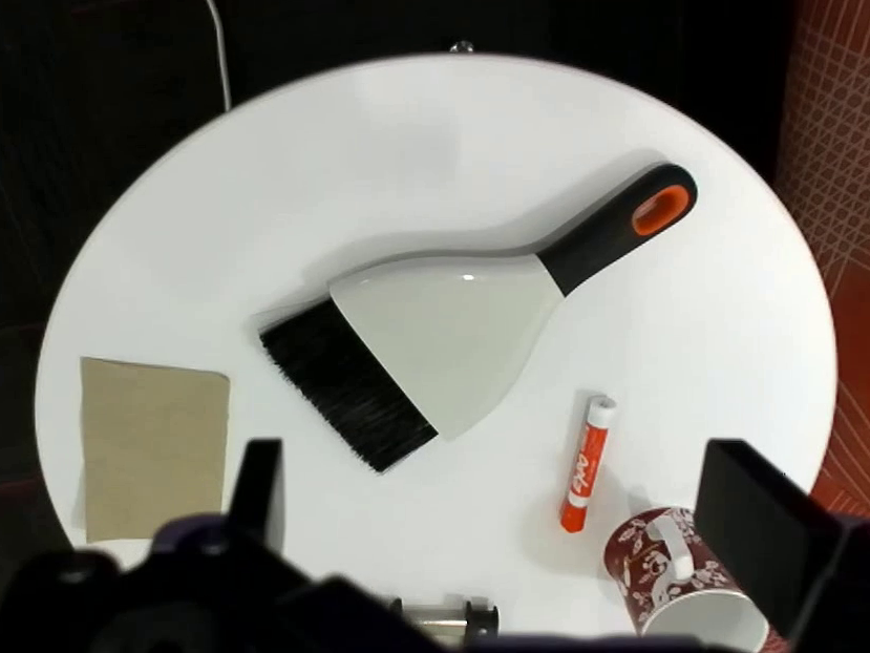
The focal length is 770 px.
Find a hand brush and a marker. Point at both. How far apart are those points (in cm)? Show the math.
Hand brush: at (401, 355), depth ~ 51.4 cm
Marker: at (601, 411), depth ~ 55.7 cm
Difference across the image ~ 15.3 cm
Depth difference = 55.7 - 51.4 = 4.3 cm
Total distance = sqrt(difference across the image**2 + depth difference**2) = sqrt(15.3**2 + 4.3**2) = 15.9 cm
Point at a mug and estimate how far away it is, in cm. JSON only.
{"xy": [713, 615], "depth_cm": 60.3}
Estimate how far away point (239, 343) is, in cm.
54.2
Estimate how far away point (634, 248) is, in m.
0.481
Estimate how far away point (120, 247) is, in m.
0.506
